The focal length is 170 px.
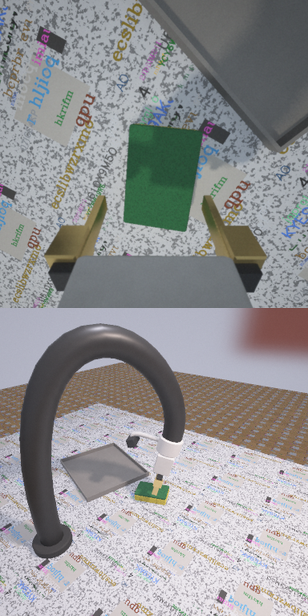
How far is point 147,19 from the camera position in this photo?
0.519 ft

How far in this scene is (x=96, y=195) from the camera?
0.630 feet

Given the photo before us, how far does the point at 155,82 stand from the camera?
166mm

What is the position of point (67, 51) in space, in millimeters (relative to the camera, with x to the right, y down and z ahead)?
(-83, -96, 169)

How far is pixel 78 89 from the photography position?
0.174m

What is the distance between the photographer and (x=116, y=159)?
18.2 cm

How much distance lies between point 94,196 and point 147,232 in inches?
2.89

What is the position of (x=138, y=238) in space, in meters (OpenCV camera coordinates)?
(-0.019, 0.099, 0.196)

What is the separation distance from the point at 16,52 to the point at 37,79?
0.030 meters

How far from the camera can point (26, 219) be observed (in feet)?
0.679

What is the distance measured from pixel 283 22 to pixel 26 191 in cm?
29.9

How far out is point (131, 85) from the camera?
168mm

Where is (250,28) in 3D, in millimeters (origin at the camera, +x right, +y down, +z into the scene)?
(78, -101, 149)

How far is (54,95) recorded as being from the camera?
0.177 meters

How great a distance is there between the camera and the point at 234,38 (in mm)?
151

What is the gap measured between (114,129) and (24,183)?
0.129 m
